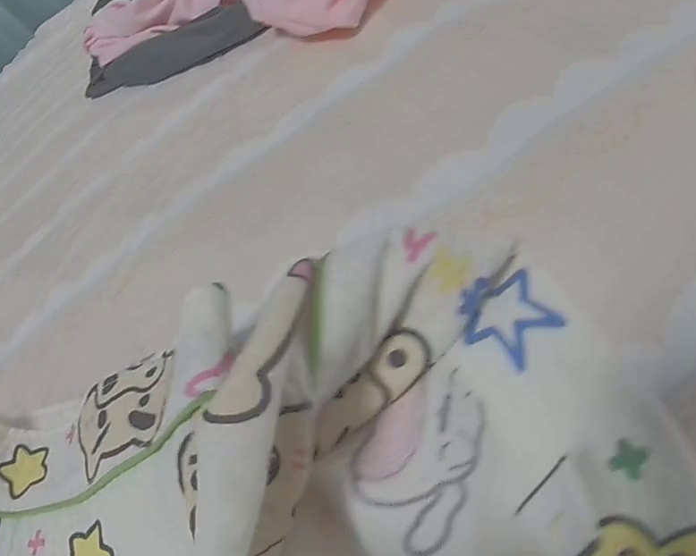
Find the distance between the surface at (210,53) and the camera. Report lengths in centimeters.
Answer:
approx. 27.0 centimeters
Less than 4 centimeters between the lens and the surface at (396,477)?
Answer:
no
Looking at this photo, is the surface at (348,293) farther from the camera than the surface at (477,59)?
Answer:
no
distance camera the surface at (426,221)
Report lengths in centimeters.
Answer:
approx. 14.3 centimeters
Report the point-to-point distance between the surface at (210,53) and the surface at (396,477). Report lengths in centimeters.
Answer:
approx. 26.7 centimeters
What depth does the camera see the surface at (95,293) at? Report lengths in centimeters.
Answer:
approx. 18.9 centimeters
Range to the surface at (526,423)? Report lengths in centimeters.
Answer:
approx. 10.1 centimeters
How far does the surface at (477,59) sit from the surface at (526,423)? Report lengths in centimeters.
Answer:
approx. 13.4 centimeters
